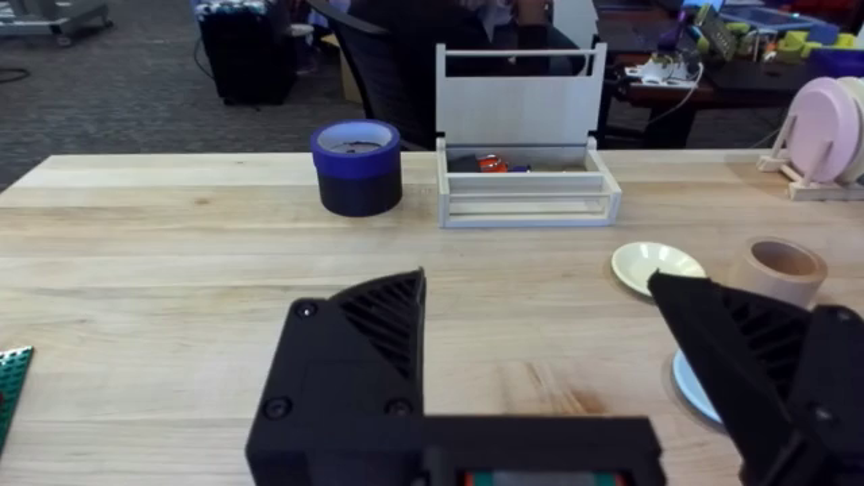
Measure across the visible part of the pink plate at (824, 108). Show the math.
Physical size ≈ 11.0 cm
Opposite edges: (822, 181), (826, 79)
Apparent size = √((826 − 822)² + (181 − 79)²) = 102 px
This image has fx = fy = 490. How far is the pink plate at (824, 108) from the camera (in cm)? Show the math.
Depth = focal length × physical size ÷ apparent size = 490 × 11.0 ÷ 102 = 52.8 cm
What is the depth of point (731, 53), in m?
1.255
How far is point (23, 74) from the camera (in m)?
3.782
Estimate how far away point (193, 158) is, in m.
0.655
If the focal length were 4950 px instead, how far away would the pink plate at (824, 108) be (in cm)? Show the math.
Depth = focal length × physical size ÷ apparent size = 4950 × 11.0 ÷ 102 = 533.8 cm
